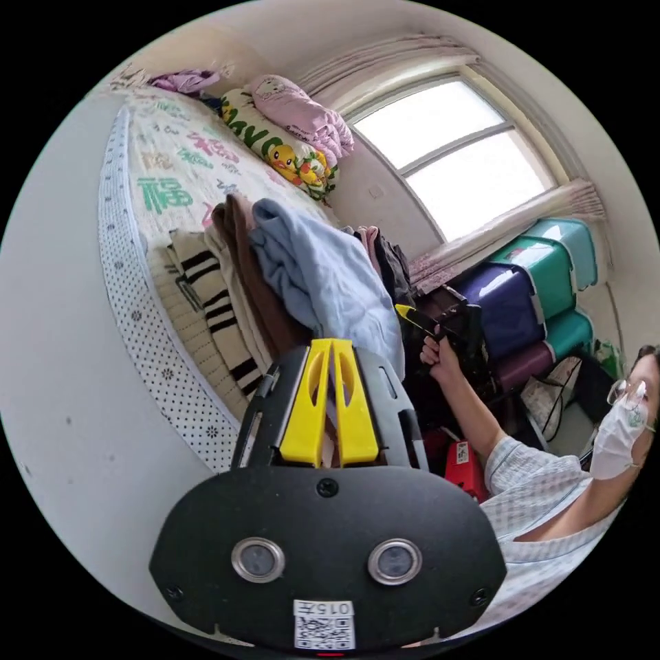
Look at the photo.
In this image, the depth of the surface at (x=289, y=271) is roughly 19.7 centimeters.
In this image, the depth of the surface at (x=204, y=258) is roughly 17.2 centimeters.
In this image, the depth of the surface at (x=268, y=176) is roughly 52.8 centimeters.
